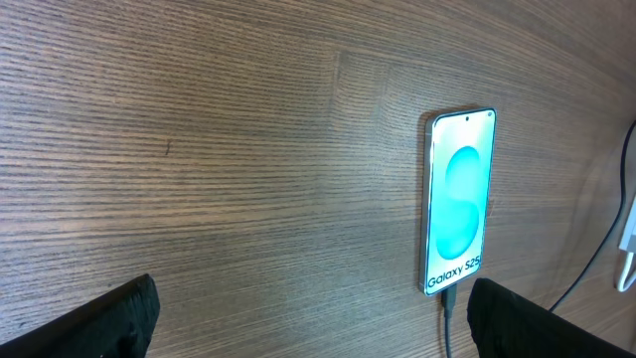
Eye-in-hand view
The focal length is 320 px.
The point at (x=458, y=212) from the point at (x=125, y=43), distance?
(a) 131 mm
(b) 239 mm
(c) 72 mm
b
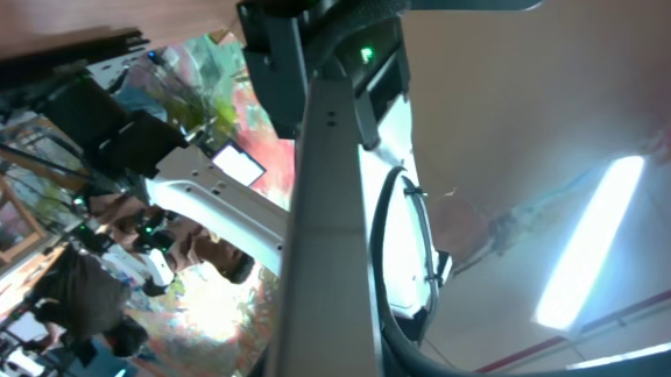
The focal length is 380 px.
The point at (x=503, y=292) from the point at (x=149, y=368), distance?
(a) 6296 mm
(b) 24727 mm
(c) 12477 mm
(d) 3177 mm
d
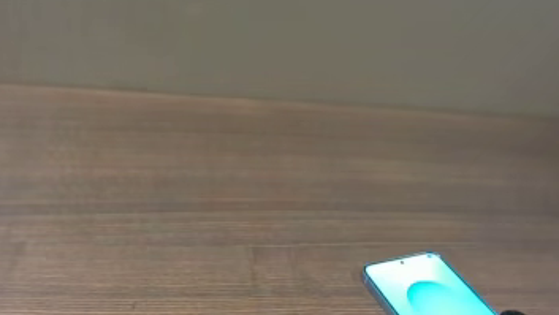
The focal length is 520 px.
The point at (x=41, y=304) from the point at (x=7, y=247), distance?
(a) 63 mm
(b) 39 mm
a
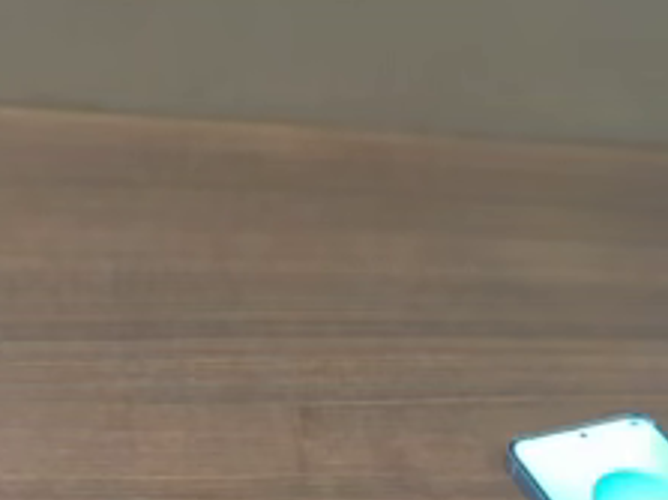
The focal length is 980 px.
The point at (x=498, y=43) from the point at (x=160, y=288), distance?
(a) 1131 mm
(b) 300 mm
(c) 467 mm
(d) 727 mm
b
